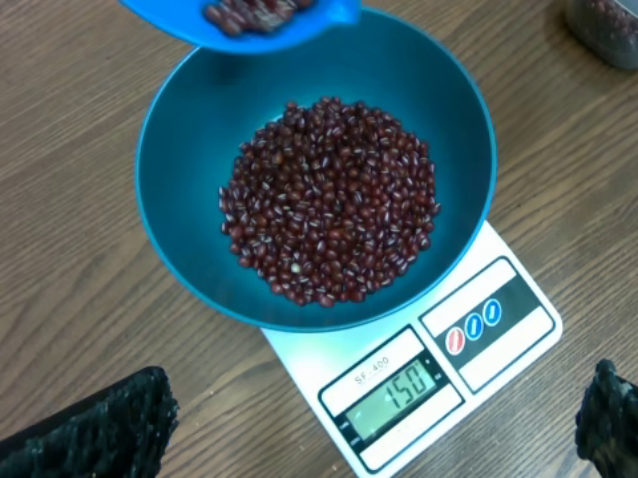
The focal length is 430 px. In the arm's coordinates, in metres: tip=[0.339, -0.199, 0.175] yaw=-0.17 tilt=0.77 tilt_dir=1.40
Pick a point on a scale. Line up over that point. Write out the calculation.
Scale: pixel (392, 376)
Going straight down, the gripper lands at: (380, 385)
Offset right in the picture ~ 0.007 m
Offset up in the picture ~ 0.004 m
Picture right, in the arm's axes = (cos(yaw), sin(yaw)) = (cos(-0.17), sin(-0.17)) = (0.986, -0.169)
Picture up, in the arm's axes = (-sin(yaw), cos(yaw)) = (0.169, 0.986)
Move = offset right * picture right + offset up * picture up = 0.007 * (0.986, -0.169) + 0.004 * (0.169, 0.986) = (0.008, 0.003) m
Goal = tip + move = (0.339, -0.199) + (0.008, 0.003) = (0.347, -0.196) m
Length of the move = sqrt(0.008**2 + 0.003**2) = 0.009 m
Lined up already (within 0.02 m)? 0.009 < 0.02, so yes
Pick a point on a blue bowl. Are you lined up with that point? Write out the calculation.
Blue bowl: pixel (378, 64)
Going straight down, the gripper lands at: (380, 385)
Offset right in the picture ~ -0.004 m
Offset up in the picture ~ 0.176 m
Picture right, in the arm's axes = (cos(yaw), sin(yaw)) = (cos(-0.17), sin(-0.17)) = (0.986, -0.169)
Picture up, in the arm's axes = (-sin(yaw), cos(yaw)) = (0.169, 0.986)
Move = offset right * picture right + offset up * picture up = -0.004 * (0.986, -0.169) + 0.176 * (0.169, 0.986) = (0.026, 0.174) m
Goal = tip + move = (0.339, -0.199) + (0.026, 0.174) = (0.365, -0.025) m
Length of the move = sqrt(0.026**2 + 0.174**2) = 0.176 m
Lined up (within 0.02 m)? 0.176 >= 0.02, so no
